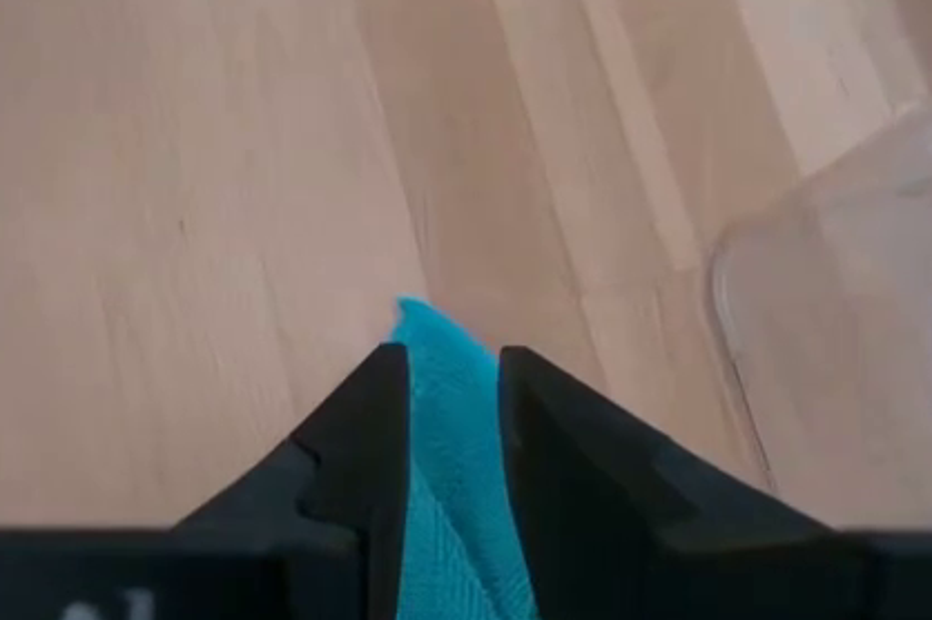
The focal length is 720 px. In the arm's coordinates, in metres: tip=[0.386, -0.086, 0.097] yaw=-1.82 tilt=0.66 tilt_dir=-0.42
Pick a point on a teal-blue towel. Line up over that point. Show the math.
Teal-blue towel: at (451, 467)
Spot straight below the gripper: (385, 434)
Error right in the image ≈ 0.017 m
Error up in the image ≈ -0.009 m
Image right, in the arm's axes = (cos(yaw), sin(yaw)) = (cos(-1.82), sin(-1.82)) = (-0.247, -0.969)
Image up, in the arm's axes = (-sin(yaw), cos(yaw)) = (0.969, -0.247)
Move = error right * image right + error up * image up = 0.017 * (-0.247, -0.969) + (-0.009) * (0.969, -0.247) = (-0.013, -0.014) m
Target = tip + move = (0.386, -0.086) + (-0.013, -0.014) = (0.373, -0.100) m
Distance to move = sqrt((-0.013)^2 + (-0.014)^2) = 0.019 m
Already lined up (within 0.02 m)? 0.019 < 0.02, so yes
